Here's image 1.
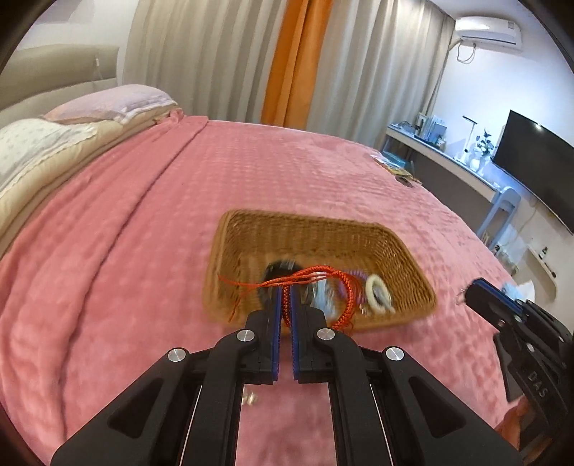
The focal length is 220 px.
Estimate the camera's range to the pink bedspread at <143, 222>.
33.6cm
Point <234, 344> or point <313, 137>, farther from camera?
point <313, 137>
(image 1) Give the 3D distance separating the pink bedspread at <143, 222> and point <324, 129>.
195.7cm
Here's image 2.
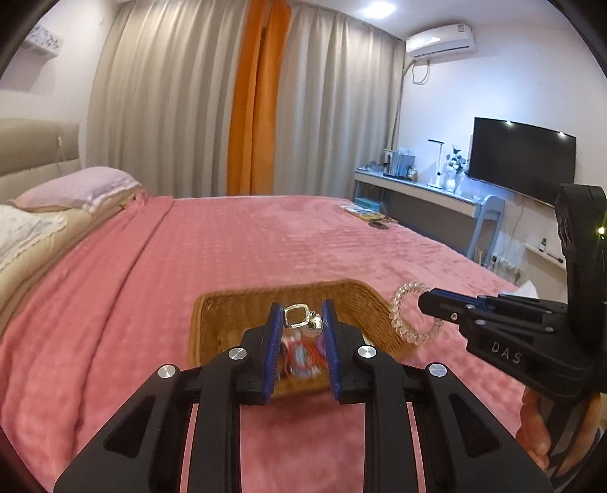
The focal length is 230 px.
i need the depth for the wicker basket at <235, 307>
34.6cm
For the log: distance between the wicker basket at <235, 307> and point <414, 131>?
250.7cm
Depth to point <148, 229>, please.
70.4cm
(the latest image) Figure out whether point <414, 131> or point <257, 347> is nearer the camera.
point <257, 347>
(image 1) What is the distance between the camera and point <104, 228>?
28.2cm
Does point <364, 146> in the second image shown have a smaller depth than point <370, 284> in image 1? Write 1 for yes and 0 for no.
0
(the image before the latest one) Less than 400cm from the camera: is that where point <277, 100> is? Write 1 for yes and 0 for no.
1
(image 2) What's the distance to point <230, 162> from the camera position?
182.4cm
